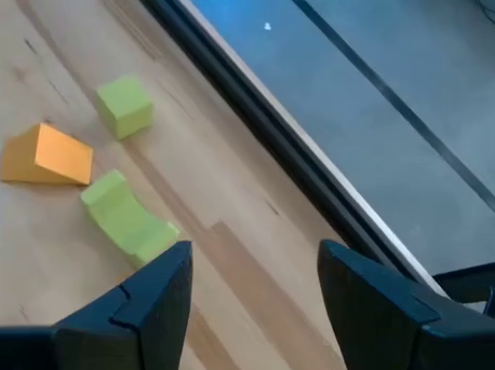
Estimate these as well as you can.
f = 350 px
How much is the width of the orange block at pixel (44, 158)? Report lengths in inches.
Answer: 1.5 inches
is the green block at pixel (126, 103) thinner than 0.9 inches across
Yes or no?
Answer: No
i need the depth for the green block at pixel (126, 103)
Report lengths in inches.
Answer: 9.7 inches
What's the depth to the orange block at pixel (44, 158)? Report lengths in inches.
Answer: 8.6 inches
